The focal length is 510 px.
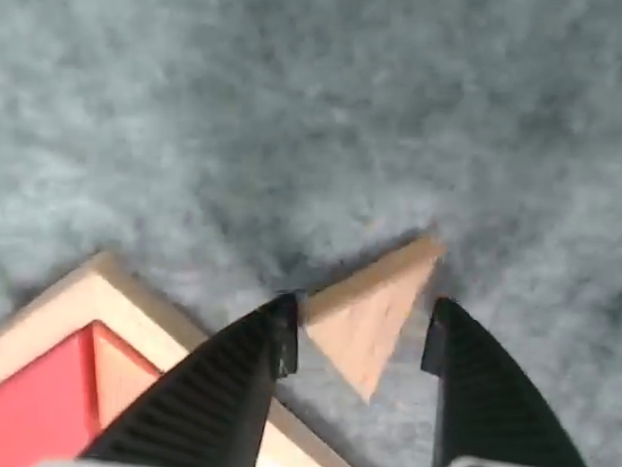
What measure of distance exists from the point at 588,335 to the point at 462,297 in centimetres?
4.1

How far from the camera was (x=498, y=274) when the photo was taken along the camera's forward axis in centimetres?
12.7

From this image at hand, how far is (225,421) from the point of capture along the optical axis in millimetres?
89

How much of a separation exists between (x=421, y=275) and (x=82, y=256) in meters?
0.081

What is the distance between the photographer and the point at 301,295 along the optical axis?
0.424 ft

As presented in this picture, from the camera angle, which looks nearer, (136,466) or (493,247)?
(136,466)

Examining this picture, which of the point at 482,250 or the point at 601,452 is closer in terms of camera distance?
the point at 482,250

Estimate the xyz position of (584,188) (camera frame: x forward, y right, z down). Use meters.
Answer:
(0.112, 0.060, -0.010)

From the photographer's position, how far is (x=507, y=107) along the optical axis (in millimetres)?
101

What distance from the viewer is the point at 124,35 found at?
3.76 inches

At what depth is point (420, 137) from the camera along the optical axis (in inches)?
4.15

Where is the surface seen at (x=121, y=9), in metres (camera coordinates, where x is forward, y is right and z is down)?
(0.093, -0.034, -0.041)

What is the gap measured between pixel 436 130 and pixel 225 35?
0.149 ft

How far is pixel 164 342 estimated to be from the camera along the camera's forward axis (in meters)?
0.124

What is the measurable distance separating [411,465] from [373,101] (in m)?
0.123

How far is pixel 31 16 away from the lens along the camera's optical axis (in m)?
0.096

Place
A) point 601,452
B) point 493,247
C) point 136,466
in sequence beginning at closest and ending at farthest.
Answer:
point 136,466, point 493,247, point 601,452

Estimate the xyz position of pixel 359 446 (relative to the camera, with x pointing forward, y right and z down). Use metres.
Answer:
(0.161, 0.015, 0.066)

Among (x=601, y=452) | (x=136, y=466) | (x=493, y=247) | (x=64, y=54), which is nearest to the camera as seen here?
(x=136, y=466)

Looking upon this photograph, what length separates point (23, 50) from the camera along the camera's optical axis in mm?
99

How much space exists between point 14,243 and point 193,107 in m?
0.058

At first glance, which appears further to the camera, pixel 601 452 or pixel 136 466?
pixel 601 452

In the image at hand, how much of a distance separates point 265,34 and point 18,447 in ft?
0.420
